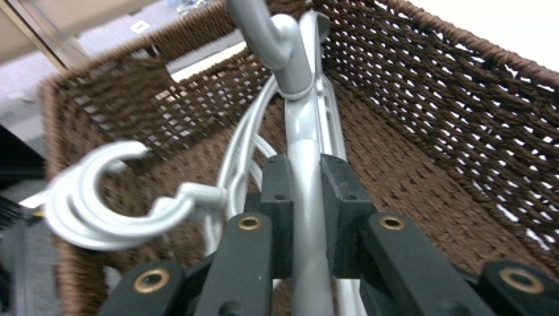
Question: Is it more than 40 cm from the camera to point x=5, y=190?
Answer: yes

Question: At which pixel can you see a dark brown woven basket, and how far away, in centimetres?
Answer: x=462, y=132, 22 cm

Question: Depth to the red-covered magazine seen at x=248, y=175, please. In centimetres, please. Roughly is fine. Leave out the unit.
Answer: red-covered magazine not visible

